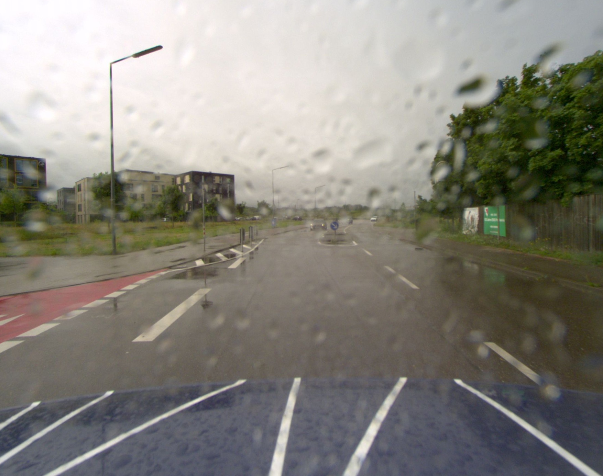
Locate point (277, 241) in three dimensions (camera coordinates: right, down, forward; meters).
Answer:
(-1.67, 0.19, 21.85)

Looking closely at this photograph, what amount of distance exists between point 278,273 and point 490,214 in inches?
516

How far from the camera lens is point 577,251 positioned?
1028cm

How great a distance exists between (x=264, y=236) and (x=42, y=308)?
70.9 ft

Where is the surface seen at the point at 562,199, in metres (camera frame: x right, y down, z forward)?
(8.92, -1.32, 10.74)

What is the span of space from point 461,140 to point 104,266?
71.6ft

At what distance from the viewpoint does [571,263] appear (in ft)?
31.1

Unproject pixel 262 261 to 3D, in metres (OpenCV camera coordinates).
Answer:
(-1.50, 0.89, 12.00)

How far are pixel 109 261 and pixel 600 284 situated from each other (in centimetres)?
1510

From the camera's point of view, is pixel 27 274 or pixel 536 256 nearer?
pixel 27 274

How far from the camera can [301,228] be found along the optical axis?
45.0 metres

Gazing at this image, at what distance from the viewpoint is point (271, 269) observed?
33.9 feet

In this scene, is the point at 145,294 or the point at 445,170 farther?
the point at 445,170

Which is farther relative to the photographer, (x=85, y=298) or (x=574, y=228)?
(x=574, y=228)

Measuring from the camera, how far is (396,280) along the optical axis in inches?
322

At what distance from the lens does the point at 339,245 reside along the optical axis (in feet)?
60.1

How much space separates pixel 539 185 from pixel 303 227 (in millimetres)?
33268

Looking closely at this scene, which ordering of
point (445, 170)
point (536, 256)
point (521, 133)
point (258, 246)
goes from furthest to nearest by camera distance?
1. point (445, 170)
2. point (258, 246)
3. point (521, 133)
4. point (536, 256)

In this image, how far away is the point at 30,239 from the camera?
80.1ft

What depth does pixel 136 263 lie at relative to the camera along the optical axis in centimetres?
1195

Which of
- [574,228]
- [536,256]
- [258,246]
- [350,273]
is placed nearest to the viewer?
[350,273]

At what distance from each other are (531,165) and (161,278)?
12852 millimetres

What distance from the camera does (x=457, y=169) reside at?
2268 cm
